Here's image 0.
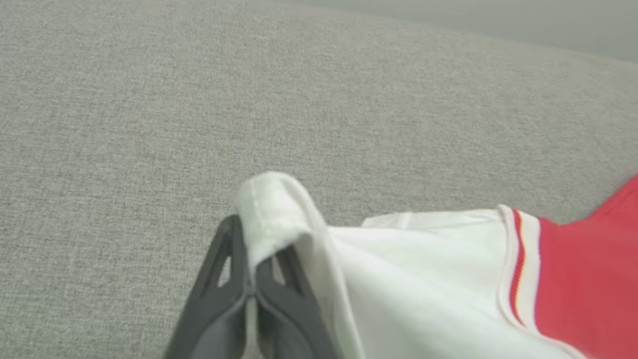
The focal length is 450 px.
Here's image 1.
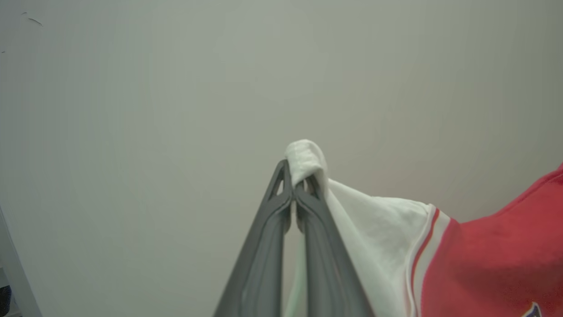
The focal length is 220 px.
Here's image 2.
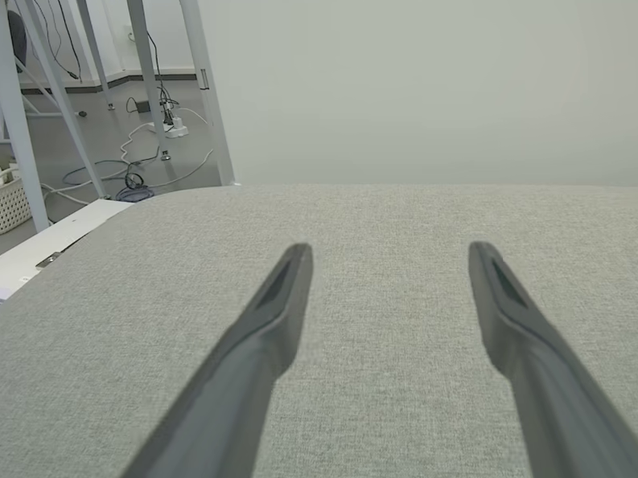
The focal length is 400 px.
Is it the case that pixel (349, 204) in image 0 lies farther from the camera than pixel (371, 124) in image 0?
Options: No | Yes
No
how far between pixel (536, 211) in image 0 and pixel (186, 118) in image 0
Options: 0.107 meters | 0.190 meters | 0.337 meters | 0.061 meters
0.190 meters
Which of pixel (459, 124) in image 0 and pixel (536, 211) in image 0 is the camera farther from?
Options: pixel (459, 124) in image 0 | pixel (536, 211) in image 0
pixel (459, 124) in image 0
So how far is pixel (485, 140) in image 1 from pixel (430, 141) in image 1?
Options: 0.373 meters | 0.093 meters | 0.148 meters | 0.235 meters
0.093 meters
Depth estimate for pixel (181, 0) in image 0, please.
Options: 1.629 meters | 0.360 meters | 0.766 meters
0.360 meters
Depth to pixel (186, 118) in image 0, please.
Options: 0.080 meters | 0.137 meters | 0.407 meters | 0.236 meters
0.236 meters
